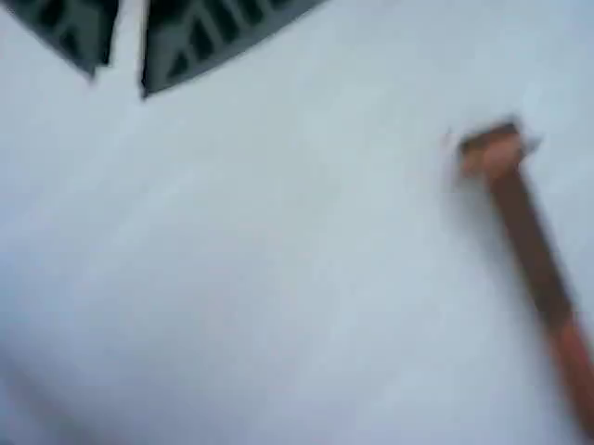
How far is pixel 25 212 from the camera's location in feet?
0.759

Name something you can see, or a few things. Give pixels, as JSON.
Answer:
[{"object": "bolt", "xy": [519, 222]}]

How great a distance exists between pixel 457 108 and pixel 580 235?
0.106 metres

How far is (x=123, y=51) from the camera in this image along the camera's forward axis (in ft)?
0.740

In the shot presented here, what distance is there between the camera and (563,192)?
247mm

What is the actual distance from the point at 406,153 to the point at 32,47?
0.692 ft

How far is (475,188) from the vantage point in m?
0.244

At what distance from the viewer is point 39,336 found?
0.238m

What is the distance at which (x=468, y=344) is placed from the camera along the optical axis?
0.827 feet

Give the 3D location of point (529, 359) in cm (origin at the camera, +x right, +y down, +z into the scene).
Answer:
(14.4, 8.7, 25.5)

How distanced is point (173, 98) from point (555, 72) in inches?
8.50

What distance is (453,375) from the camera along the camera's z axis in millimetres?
253

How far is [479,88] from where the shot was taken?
23.9 centimetres

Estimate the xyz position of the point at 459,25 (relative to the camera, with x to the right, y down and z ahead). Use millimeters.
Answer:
(93, -106, 235)

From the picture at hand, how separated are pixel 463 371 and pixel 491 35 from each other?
7.67 inches
